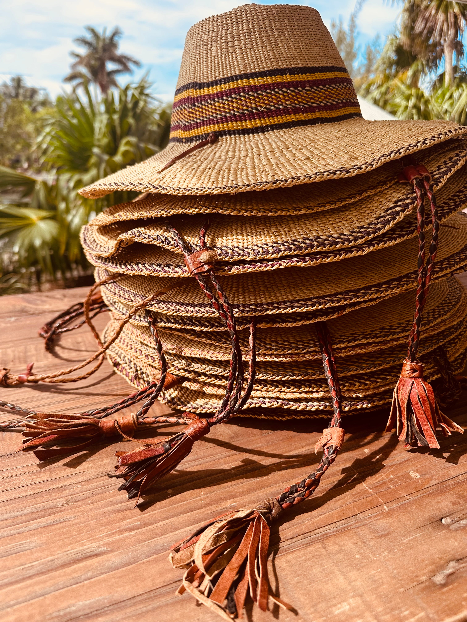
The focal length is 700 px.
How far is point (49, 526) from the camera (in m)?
0.558
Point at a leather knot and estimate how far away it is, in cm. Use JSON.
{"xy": [123, 425], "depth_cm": 64.9}
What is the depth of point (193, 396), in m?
0.680
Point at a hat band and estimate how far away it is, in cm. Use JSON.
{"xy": [263, 102], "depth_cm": 66.6}
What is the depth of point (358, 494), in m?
0.563
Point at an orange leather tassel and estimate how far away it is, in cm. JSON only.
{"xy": [230, 561], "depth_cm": 50.3}
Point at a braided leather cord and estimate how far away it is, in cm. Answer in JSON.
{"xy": [229, 323], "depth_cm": 58.4}
